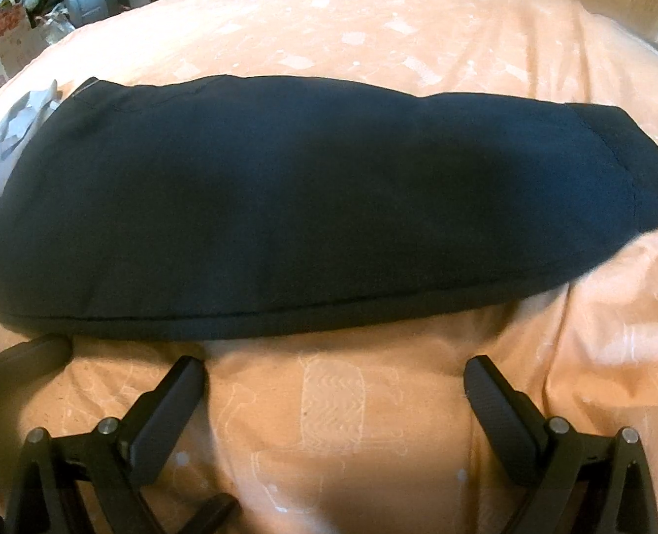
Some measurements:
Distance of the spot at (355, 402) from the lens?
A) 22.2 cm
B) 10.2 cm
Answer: B
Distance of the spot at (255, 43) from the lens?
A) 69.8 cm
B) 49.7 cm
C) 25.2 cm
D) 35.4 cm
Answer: C
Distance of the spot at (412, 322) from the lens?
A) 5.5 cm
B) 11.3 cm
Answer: B
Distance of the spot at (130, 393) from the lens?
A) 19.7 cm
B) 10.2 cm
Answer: B
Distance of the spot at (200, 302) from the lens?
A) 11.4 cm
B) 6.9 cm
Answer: A
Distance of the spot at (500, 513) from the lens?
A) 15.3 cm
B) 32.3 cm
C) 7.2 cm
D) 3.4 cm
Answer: C
